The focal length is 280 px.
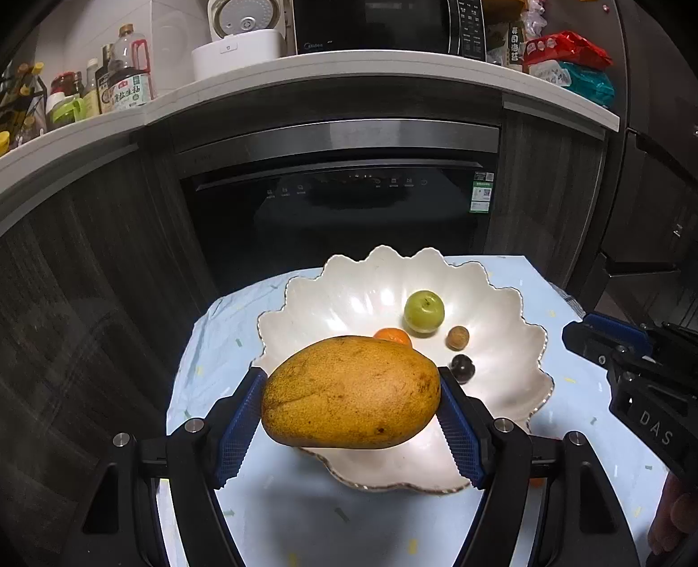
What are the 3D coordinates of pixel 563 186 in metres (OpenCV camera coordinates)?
(0.470, -0.223, 0.443)

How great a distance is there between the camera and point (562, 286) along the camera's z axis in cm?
62.4

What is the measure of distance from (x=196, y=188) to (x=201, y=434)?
0.486m

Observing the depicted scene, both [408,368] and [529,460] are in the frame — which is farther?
[408,368]

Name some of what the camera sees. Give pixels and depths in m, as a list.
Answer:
- white scalloped bowl (307, 308): 0.307 m
- large yellow mango (352, 391): 0.090 m

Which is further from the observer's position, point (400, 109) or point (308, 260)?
point (308, 260)

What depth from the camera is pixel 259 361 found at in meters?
0.225

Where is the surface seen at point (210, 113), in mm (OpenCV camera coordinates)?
(-225, -284, 349)

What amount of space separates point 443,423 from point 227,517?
8.44 inches

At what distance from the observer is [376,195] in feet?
1.534

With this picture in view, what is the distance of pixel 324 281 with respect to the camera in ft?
1.066

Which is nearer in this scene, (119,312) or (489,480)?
(489,480)

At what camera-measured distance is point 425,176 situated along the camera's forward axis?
0.446m

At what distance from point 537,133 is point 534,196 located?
0.452ft

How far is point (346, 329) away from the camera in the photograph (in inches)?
12.66

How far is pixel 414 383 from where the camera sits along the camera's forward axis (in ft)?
0.301

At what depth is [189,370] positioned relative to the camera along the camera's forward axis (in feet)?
0.919

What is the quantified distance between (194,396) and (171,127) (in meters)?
0.431
